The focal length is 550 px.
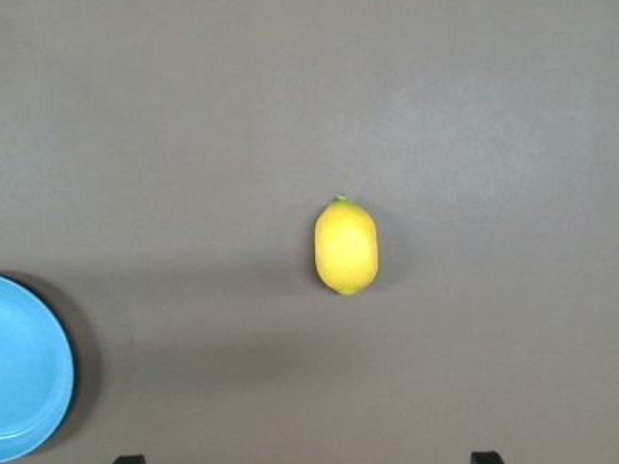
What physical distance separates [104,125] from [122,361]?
0.238 metres

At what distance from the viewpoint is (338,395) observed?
1.821 ft

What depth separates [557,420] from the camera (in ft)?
1.762

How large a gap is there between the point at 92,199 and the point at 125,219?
0.124ft

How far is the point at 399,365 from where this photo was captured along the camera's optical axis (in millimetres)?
548

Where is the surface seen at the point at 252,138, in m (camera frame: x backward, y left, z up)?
(-0.547, 0.055, 0.091)

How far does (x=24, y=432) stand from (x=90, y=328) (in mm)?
125

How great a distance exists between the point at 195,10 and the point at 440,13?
235mm

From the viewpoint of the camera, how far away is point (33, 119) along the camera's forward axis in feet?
1.850

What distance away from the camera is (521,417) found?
21.26 inches

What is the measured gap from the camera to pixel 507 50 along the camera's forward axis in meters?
0.521

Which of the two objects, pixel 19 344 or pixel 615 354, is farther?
pixel 19 344

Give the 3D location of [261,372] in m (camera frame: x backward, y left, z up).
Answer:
(-0.560, 0.048, -0.144)

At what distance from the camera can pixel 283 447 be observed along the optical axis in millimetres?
563

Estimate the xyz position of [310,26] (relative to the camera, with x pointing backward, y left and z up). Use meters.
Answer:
(-0.536, -0.002, 0.196)

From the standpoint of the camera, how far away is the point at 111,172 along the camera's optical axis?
22.08 inches

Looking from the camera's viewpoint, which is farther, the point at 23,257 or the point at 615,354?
the point at 23,257

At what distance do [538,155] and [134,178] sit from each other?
39.8cm

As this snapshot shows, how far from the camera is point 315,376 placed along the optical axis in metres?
0.556

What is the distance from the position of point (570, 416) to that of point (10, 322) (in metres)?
0.576

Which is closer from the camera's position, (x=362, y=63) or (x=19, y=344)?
(x=362, y=63)
